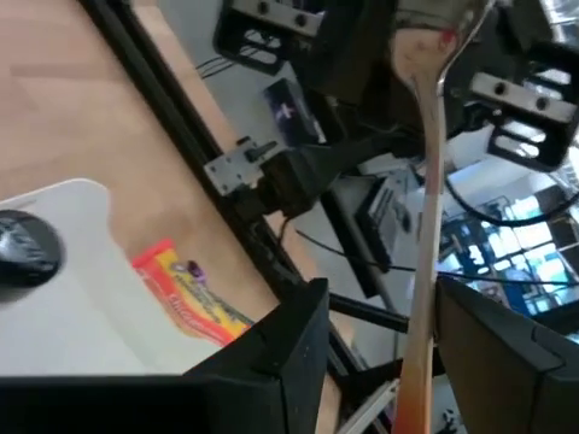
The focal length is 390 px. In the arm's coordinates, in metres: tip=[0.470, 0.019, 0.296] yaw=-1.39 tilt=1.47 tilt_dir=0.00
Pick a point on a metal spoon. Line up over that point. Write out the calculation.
Metal spoon: pixel (436, 25)
Where the gripper would land: (376, 289)
Gap right in the picture ≈ -0.041 m (measured parallel to the ground, though from here the point appears right of the landing spot)
Gap up in the picture ≈ 0.070 m
Picture right, in the arm's axes = (cos(yaw), sin(yaw)) = (cos(-1.39), sin(-1.39)) = (0.180, -0.984)
Picture up, in the arm's axes = (-sin(yaw), cos(yaw)) = (0.984, 0.180)
Move = gap right * picture right + gap up * picture up = -0.041 * (0.180, -0.984) + 0.070 * (0.984, 0.180) = (0.062, 0.053) m
Target = tip + move = (0.470, 0.019) + (0.062, 0.053) = (0.532, 0.072) m
Distance to move = sqrt(0.062^2 + 0.053^2) = 0.082 m
Lined up before the move (within 0.02 m)? 0.082 >= 0.02, so no
